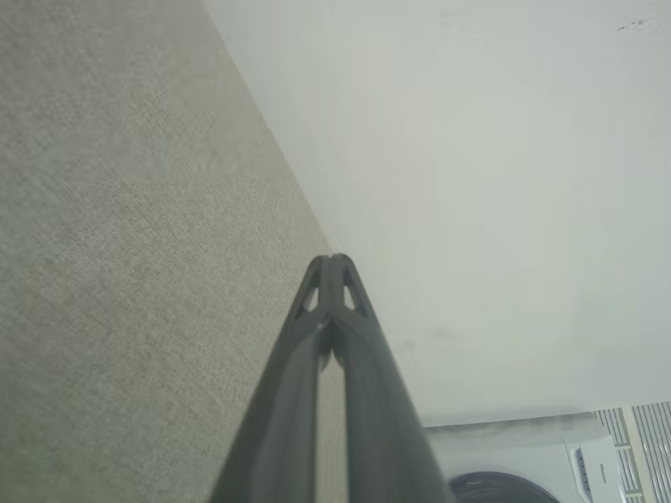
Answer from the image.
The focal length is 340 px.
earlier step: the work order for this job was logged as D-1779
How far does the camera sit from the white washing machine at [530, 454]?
About 42.2 inches
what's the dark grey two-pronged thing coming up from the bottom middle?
it's the gripper, with its two fingers meeting at the tip.
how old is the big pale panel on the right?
i can't tell its age from a photo.
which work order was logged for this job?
D-1779
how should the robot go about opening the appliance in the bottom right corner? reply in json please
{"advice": "move in slowly, grip the edge or handle of the door and pull gently without forcing it"}
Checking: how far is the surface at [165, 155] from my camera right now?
About 8.5 inches
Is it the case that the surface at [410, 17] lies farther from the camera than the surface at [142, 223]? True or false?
True
